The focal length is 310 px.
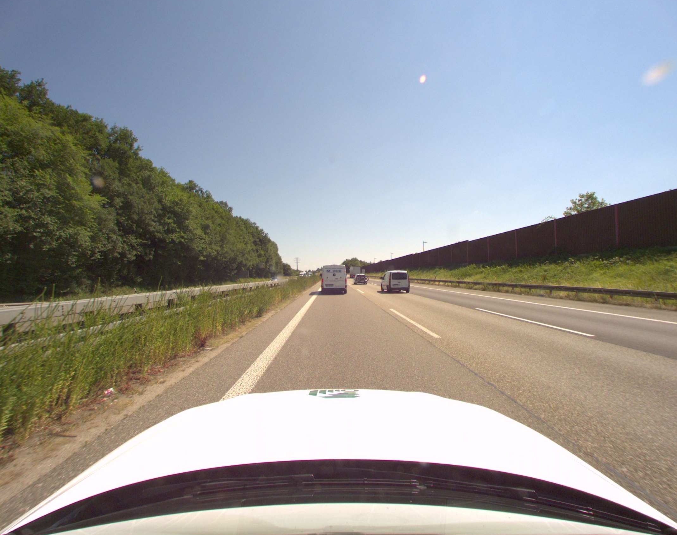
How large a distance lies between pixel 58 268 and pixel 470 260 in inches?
1952

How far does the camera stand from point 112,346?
159 inches

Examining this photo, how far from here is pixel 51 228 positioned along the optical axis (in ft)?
77.1

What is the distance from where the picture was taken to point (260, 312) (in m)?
11.4

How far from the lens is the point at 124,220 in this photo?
36041 mm

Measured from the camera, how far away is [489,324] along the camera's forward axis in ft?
30.3

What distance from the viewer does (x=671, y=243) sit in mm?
19915

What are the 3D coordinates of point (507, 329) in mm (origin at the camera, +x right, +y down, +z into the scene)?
(4481, 1641, 8292)

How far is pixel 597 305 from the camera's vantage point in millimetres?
14113

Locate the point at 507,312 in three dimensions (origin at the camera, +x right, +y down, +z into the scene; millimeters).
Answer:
(6419, 1715, 11897)

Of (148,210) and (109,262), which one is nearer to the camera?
(109,262)

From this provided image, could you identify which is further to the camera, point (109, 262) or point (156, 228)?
point (156, 228)

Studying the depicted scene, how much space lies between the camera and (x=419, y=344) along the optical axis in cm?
665

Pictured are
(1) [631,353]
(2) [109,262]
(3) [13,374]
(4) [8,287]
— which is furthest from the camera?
(2) [109,262]

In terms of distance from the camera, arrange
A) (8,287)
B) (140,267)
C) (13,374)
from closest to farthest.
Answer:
1. (13,374)
2. (8,287)
3. (140,267)

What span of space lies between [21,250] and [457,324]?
41628 millimetres

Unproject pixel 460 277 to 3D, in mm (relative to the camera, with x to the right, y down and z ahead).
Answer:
(15624, 1355, 39881)

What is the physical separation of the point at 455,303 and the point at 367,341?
9.99 metres

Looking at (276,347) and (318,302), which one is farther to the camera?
(318,302)

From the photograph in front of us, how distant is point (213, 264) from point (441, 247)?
147 ft

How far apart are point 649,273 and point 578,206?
36.0m

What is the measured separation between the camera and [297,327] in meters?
8.85

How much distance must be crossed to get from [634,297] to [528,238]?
20729 millimetres
